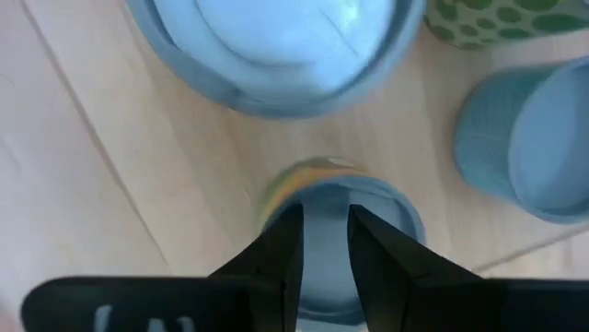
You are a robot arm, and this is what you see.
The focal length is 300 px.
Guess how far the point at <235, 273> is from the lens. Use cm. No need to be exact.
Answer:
6 cm
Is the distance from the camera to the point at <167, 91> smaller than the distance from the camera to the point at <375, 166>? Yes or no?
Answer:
yes
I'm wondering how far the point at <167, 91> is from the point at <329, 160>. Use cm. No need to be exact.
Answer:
8 cm
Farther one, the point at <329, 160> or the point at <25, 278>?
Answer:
the point at <25, 278>
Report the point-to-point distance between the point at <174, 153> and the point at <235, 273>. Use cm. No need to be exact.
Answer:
13 cm
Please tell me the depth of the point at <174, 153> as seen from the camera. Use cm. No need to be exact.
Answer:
17 cm
